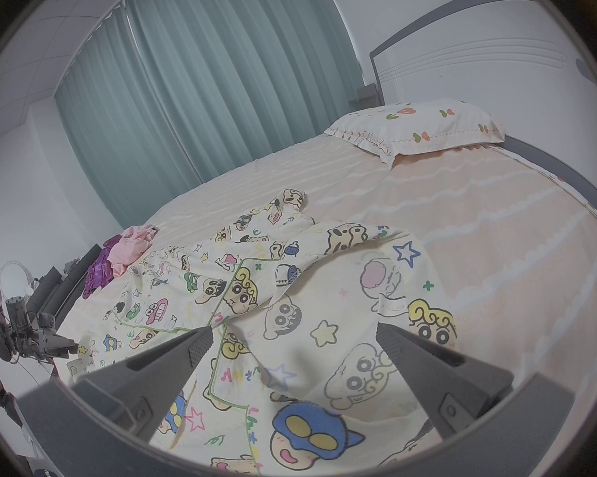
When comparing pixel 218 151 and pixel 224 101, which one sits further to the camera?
pixel 218 151

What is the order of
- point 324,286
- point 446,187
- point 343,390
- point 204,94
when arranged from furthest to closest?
point 204,94
point 446,187
point 324,286
point 343,390

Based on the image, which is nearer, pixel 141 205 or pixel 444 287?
pixel 444 287

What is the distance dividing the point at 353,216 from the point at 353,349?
17.4 centimetres

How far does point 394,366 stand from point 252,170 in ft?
3.015

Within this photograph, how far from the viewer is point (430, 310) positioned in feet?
0.315

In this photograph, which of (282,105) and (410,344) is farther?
(282,105)

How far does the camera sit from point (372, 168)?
1.156 ft

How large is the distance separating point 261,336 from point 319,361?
0.061m

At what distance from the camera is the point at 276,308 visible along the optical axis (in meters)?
0.165

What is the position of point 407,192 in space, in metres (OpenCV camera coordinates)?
(0.171, -0.072, 0.244)

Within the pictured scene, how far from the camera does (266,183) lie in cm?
52.9

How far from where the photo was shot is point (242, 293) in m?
0.170

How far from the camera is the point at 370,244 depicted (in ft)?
0.544

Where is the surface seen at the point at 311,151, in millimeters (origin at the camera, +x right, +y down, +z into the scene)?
(58, -371, 695)

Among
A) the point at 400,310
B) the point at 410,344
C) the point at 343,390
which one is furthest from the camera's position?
the point at 400,310

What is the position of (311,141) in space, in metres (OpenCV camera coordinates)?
(0.078, -0.559, 0.924)

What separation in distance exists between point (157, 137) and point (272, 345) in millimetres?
2004

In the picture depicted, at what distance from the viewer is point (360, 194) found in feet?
0.914

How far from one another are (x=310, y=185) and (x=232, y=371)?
14.52 inches

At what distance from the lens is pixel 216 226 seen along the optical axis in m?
0.394

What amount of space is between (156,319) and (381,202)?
378 mm

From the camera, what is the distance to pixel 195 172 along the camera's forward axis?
145.7 centimetres
